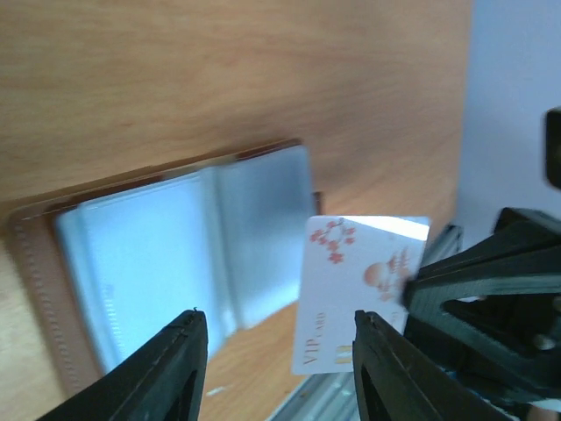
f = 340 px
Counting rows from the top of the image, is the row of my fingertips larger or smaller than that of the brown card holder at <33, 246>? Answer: Larger.
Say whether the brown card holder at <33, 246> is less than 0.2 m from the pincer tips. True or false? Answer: True.
